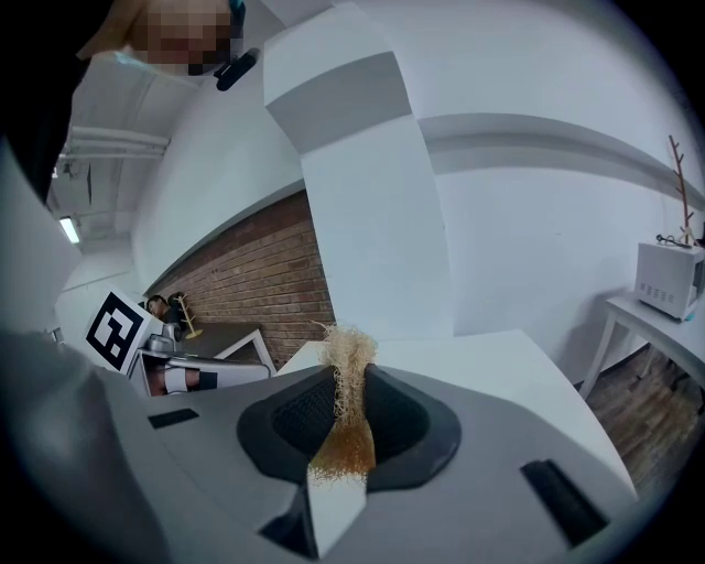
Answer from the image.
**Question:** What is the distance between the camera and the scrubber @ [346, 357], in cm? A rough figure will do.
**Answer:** 10 centimeters

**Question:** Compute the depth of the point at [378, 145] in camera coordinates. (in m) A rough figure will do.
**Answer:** 0.41 meters

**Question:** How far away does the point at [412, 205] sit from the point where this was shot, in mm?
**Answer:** 434 millimeters

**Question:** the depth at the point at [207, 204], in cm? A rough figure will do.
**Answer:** 75 centimeters

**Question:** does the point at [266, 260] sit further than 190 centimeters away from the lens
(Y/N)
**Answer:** N

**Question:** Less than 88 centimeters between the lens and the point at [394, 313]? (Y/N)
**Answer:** Y

